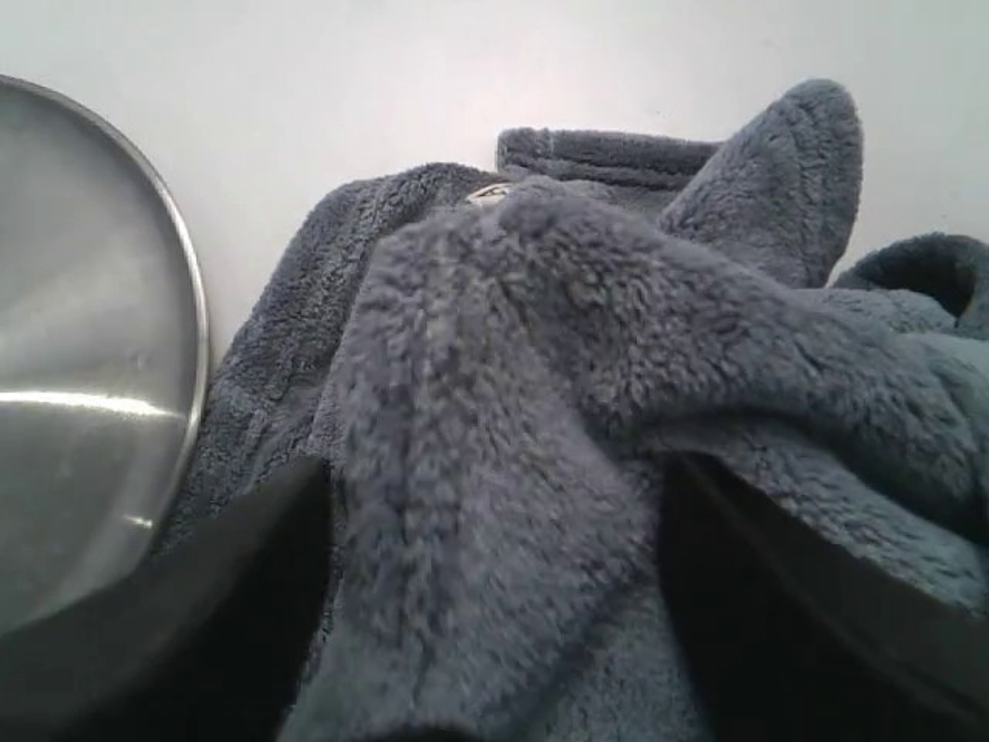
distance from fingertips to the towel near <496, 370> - 1.1 in.
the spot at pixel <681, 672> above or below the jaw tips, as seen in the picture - Below.
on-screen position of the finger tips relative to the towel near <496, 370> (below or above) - Below.
